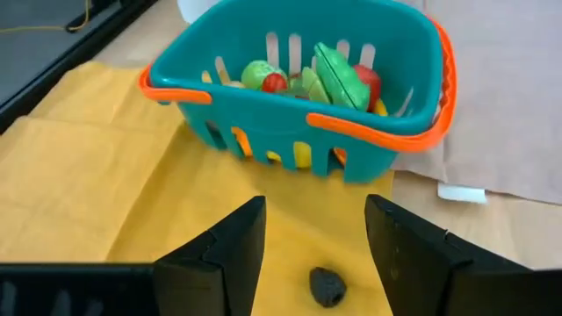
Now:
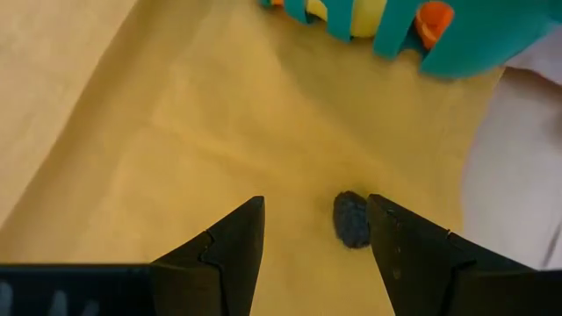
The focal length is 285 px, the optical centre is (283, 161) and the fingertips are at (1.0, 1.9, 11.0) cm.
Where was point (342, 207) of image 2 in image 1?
[315, 279]
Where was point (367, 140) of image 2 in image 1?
[323, 230]
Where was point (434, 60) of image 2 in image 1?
[349, 170]
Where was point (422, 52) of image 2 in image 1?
[342, 168]
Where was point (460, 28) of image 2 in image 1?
[354, 154]
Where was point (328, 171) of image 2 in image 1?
[301, 256]
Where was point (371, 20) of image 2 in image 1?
[306, 157]
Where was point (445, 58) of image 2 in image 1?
[355, 168]
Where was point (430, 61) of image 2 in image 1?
[347, 172]
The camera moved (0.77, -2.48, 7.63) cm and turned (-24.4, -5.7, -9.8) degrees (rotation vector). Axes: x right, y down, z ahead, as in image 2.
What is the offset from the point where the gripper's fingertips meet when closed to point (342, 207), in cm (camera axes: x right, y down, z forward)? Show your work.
Match in image 1: (315, 279)
Lens distortion: small
Without the rotation = (315, 279) rotated by (24.4, 5.7, 9.8) degrees = (331, 158)
Parallax in y = 158 − 207 = -49 px
Pixels from centre = 158 − 161 = -3 px
Depth = (focal length × move down − pixels from centre × move ahead) ÷ parallax = (285 × (-2.48) − (-3) × 7.63) ÷ (-49) = (-706.8 − (-22.89)) ÷ (-49) = -683.91 ÷ (-49) = 14.0 cm
Right of the camera = (x − centre x) × depth ÷ focal length = (342 − 283) × 14.0 ÷ 285 = 2.9 cm
Down from the camera = (y − centre y) × depth ÷ focal length = (207 − 161) × 14.0 ÷ 285 = 2.3 cm
Offset = (right, down, depth) − fingertips = (2.9, 2.3, 14.0) − (1.0, 1.9, 11.0) = (1.9, 0.4, 3.0) cm
Between the fingers? no
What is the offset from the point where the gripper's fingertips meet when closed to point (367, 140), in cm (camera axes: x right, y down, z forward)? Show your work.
Match in image 1: (323, 230)
Lens distortion: small, but the parallax is too slight for a reliable depth
Depth ≈ 15.6 cm
Right of the camera = (x − centre x) × depth ÷ focal length = (367 − 283) × 15.6 ÷ 285 = 4.6 cm
Down from the camera = (y − centre y) × depth ÷ focal length = (140 − 161) × 15.6 ÷ 285 = -1.1 cm
Offset = (right, down, depth) − fingertips = (4.6, -1.1, 15.6) − (1.0, 1.9, 11.0) = (3.6, -3.0, 4.6) cm
Between the fingers? no
